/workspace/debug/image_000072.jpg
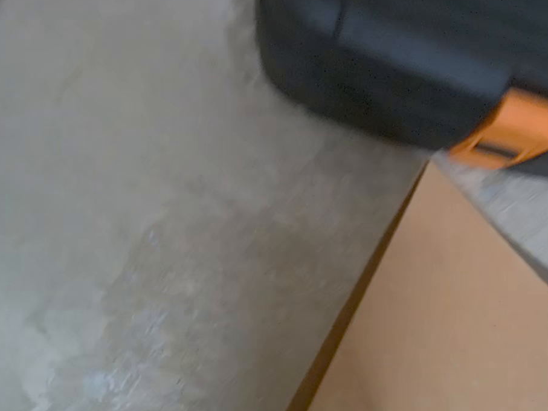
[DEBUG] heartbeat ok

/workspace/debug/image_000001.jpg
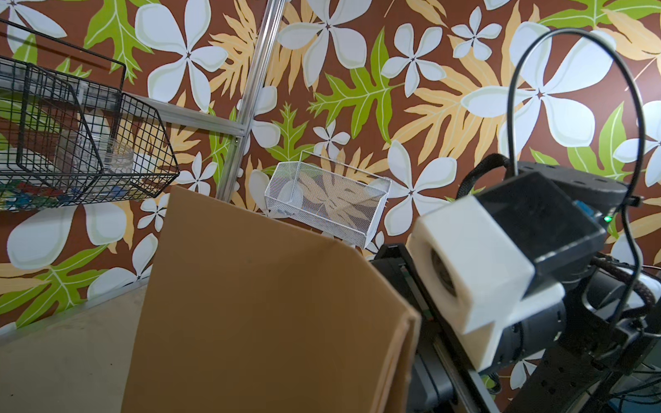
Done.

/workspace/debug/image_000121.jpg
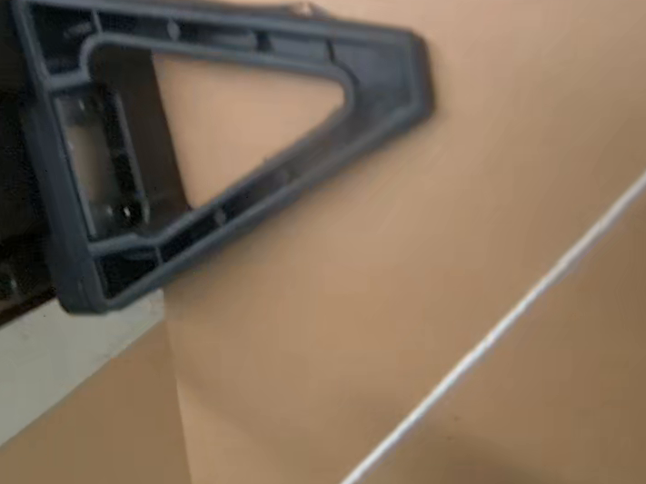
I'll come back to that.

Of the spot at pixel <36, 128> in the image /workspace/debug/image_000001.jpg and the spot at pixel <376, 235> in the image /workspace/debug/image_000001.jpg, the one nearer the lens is the spot at pixel <36, 128> in the image /workspace/debug/image_000001.jpg.
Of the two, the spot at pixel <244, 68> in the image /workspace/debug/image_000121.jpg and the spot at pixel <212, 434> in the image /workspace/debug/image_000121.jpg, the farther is the spot at pixel <212, 434> in the image /workspace/debug/image_000121.jpg.
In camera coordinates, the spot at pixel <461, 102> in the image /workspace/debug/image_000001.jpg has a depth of sixty-one centimetres.
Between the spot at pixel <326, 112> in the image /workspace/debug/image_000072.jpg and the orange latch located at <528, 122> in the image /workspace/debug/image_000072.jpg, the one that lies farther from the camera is the spot at pixel <326, 112> in the image /workspace/debug/image_000072.jpg.
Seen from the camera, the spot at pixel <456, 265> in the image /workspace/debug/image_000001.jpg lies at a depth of eight centimetres.
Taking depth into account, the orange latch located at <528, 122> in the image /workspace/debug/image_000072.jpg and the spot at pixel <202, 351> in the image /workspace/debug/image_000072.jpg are seventeen centimetres apart.
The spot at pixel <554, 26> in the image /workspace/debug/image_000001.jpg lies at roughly fifty-five centimetres from the camera.
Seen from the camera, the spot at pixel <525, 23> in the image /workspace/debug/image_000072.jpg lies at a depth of fifteen centimetres.
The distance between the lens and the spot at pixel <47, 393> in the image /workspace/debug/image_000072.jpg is sixteen centimetres.
